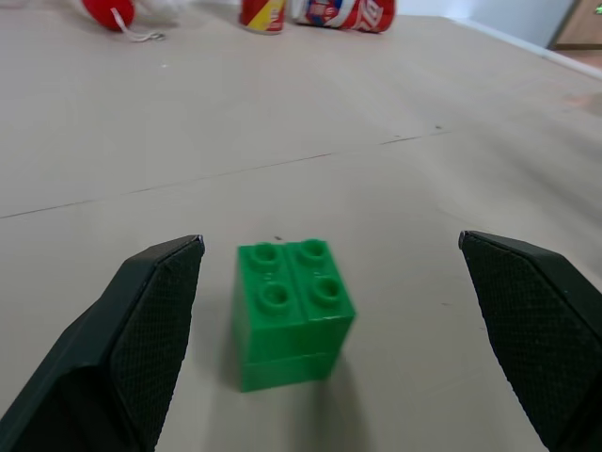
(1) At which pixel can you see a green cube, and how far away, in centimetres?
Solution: (293, 310), 11.5cm
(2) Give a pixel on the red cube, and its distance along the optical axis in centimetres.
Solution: I can't find the red cube in this picture.
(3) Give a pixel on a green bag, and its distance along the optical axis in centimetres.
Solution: This image doesn't seem to have a green bag in it.
